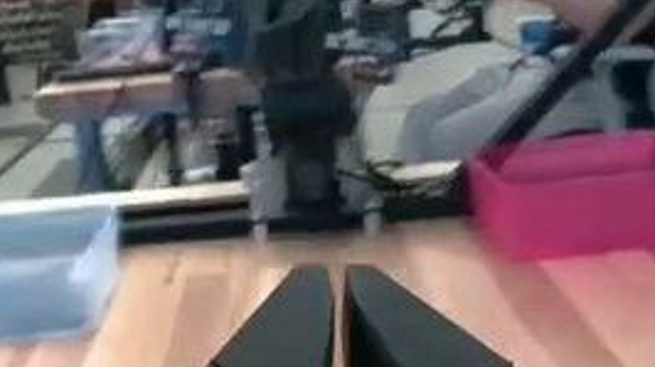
- I'm checking: the red bin near (594, 190) further than 800 millimetres from the camera?
- No
- Estimate how far from the lens point (126, 232) is. Report lengths in mm. Roughly is fine.
- Roughly 786 millimetres.
- Find the depth of point (483, 272). Report lengths in mm. Roughly is fine.
- About 670 millimetres.
